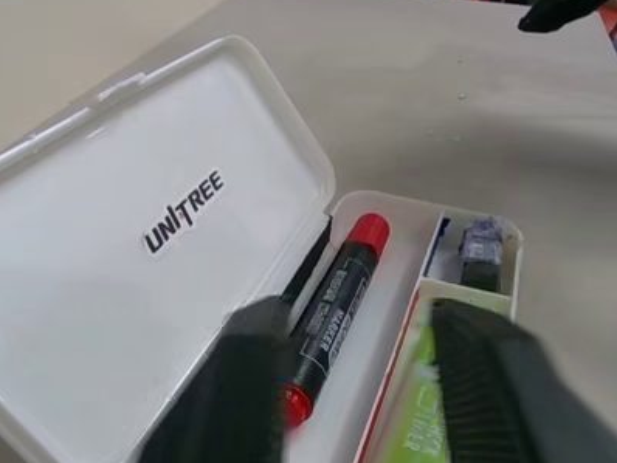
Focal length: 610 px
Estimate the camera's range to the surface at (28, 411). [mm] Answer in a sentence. In camera coordinates, the surface at (28, 411) has a depth of 143 mm.
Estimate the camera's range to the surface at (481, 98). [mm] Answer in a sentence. In camera coordinates, the surface at (481, 98) has a depth of 458 mm.
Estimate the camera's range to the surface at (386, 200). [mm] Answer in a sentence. In camera coordinates, the surface at (386, 200) has a depth of 305 mm.
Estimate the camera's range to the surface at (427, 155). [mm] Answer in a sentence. In camera coordinates, the surface at (427, 155) has a depth of 374 mm.
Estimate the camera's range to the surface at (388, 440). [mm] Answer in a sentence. In camera coordinates, the surface at (388, 440) has a depth of 185 mm.
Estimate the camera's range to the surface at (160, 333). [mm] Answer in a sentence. In camera coordinates, the surface at (160, 333) has a depth of 188 mm.
